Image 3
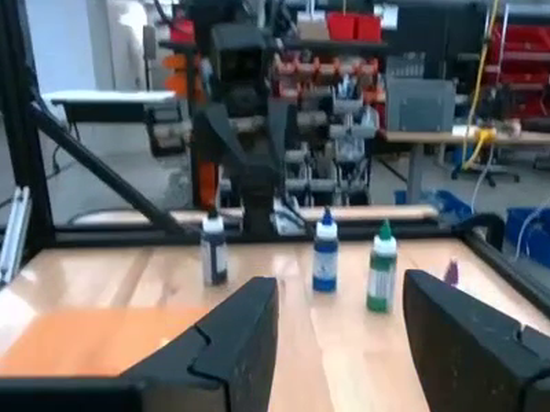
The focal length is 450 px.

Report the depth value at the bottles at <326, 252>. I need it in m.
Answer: 0.59 meters.
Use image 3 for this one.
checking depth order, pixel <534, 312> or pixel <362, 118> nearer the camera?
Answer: Pixel <534, 312>.
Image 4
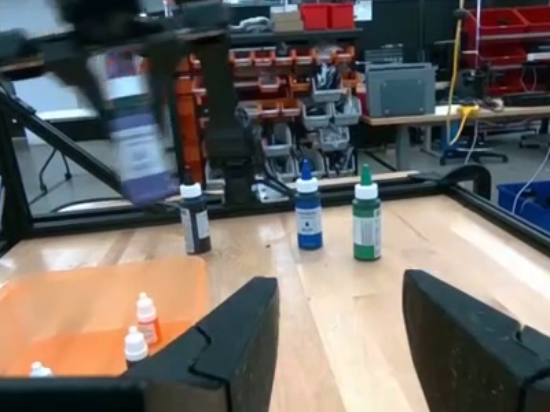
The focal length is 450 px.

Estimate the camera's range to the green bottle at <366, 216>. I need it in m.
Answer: 0.53 meters.
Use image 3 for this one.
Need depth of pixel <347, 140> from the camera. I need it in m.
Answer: 2.21 meters.
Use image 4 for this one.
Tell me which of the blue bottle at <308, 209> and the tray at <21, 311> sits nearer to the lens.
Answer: The tray.
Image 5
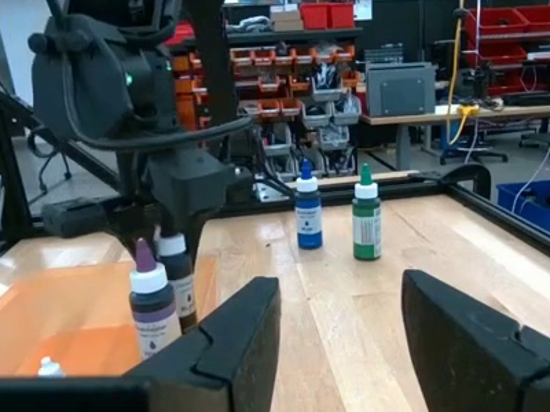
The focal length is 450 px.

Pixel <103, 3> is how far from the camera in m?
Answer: 0.32 meters.
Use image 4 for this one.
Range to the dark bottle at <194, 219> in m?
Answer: 0.60 meters.
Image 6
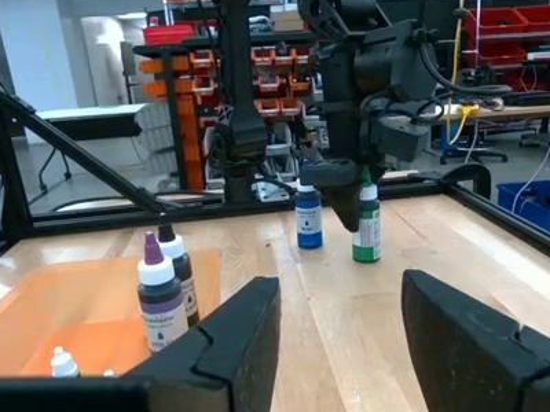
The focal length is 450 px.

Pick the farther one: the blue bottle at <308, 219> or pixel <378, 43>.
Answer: The blue bottle at <308, 219>.
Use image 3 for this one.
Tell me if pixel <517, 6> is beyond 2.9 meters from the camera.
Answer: Yep.
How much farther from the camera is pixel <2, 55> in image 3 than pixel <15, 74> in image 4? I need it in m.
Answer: 0.29 meters.
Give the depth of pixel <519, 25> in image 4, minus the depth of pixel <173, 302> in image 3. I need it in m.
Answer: 2.97 meters.
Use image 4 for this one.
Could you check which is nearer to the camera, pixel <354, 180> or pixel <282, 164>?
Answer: Pixel <354, 180>.
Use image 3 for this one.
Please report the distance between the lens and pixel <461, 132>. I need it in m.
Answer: 2.25 meters.
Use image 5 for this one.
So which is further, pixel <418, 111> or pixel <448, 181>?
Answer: Pixel <418, 111>.
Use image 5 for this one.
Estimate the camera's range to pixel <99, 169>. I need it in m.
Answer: 0.69 meters.
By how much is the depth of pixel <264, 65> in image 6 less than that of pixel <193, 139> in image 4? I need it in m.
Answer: 0.34 meters.
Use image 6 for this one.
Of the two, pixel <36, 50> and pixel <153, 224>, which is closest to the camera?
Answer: Pixel <153, 224>.
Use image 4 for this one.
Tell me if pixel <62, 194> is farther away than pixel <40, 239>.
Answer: Yep.
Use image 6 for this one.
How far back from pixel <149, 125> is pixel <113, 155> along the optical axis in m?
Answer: 0.95 meters.
